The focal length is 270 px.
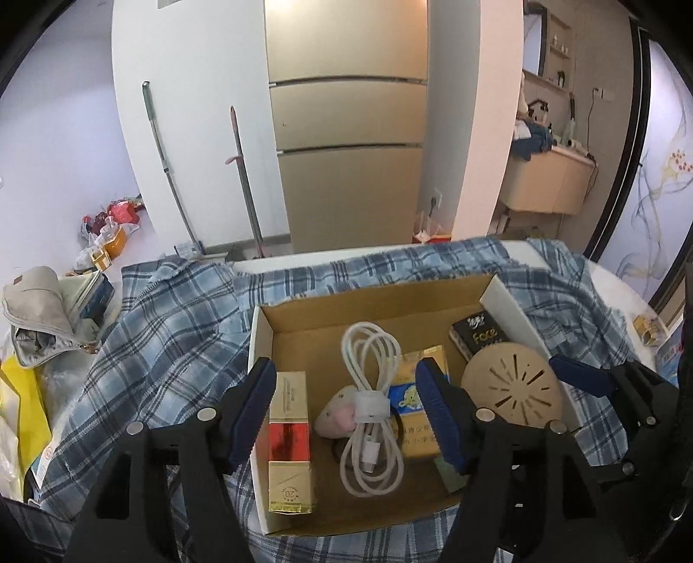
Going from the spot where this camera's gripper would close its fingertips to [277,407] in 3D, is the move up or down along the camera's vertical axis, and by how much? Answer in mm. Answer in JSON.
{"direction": "down", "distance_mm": 32}

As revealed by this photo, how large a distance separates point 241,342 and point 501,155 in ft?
4.11

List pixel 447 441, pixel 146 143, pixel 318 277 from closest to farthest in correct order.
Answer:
pixel 447 441 → pixel 318 277 → pixel 146 143

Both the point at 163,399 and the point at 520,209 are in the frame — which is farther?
the point at 520,209

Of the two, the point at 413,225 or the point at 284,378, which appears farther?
the point at 413,225

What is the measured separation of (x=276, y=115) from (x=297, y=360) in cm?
78.9

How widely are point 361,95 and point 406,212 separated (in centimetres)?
49.7

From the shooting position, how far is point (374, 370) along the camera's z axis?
0.709 feet

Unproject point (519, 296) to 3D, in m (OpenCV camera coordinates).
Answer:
(0.209, 0.005, 0.274)

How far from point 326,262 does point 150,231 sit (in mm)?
2362

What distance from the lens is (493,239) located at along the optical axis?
359 mm

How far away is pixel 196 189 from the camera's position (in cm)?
124.7

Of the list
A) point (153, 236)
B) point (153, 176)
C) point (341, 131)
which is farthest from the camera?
point (153, 236)

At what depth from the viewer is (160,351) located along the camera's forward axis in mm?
200

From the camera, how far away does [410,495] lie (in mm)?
141

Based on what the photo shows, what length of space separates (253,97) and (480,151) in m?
1.08

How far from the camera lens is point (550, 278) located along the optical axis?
25.8 centimetres

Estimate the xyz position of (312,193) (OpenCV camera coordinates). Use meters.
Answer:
(-0.120, -0.354, 0.907)

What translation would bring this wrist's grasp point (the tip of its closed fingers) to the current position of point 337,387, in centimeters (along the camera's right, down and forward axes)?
(-0.7, 4.3, 7.7)

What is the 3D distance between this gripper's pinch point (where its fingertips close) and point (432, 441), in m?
0.09

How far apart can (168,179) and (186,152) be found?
19.7cm

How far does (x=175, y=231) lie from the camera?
139.3 cm

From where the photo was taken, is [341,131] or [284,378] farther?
[341,131]

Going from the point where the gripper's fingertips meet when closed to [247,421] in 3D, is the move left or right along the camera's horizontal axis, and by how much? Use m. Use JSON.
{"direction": "left", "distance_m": 0.031}

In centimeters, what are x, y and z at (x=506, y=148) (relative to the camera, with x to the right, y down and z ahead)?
(71.9, -64.6, 91.1)

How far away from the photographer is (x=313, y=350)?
0.763ft

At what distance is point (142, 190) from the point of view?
3.745 feet
